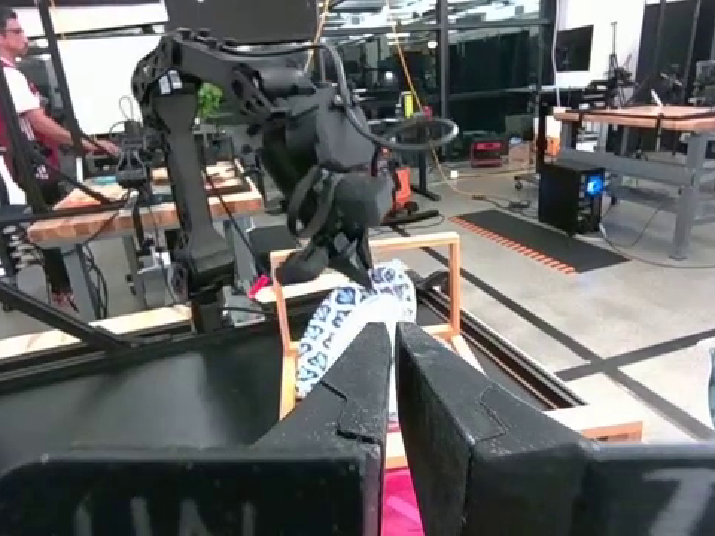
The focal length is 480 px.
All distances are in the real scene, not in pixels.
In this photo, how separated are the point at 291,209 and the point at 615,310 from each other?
229.6 centimetres

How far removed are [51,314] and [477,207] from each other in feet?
12.561

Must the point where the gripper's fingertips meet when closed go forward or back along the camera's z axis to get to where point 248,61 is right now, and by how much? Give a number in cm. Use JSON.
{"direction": "forward", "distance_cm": 35.1}

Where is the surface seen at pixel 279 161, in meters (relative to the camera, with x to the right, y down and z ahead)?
(-0.077, -0.105, 0.477)

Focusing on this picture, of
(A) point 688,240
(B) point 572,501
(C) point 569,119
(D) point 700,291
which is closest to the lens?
(B) point 572,501

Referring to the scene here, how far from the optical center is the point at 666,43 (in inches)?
153.93

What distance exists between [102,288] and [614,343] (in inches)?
82.54

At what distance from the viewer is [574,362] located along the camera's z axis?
196.5 centimetres

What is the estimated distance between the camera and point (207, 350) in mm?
733

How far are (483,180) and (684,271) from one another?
2481mm

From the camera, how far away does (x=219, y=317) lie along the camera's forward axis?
75.3 centimetres

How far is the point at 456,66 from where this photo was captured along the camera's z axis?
477.5 centimetres

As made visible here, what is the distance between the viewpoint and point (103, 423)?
0.586 meters

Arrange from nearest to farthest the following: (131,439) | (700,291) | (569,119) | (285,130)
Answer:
(285,130) → (131,439) → (700,291) → (569,119)

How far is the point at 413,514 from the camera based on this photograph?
423 millimetres

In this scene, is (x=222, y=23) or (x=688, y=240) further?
(x=222, y=23)

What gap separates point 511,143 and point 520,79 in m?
0.646

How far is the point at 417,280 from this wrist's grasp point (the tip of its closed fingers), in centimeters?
75.9

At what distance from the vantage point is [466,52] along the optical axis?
475.2cm

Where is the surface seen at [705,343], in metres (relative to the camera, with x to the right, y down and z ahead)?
(1.472, 0.318, 2.045)

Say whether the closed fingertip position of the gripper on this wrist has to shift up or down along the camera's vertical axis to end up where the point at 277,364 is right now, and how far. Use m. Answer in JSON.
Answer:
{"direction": "down", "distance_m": 0.117}

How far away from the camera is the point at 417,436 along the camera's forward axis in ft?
0.271

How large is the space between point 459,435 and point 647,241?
3.638 meters

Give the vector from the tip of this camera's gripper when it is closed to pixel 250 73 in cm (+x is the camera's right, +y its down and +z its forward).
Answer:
(-11.0, -20.1, 34.4)

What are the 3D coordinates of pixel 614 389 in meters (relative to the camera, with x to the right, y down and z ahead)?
(0.956, 0.451, 1.803)

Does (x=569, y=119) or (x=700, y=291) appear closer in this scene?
(x=700, y=291)

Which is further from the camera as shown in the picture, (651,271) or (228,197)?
(651,271)
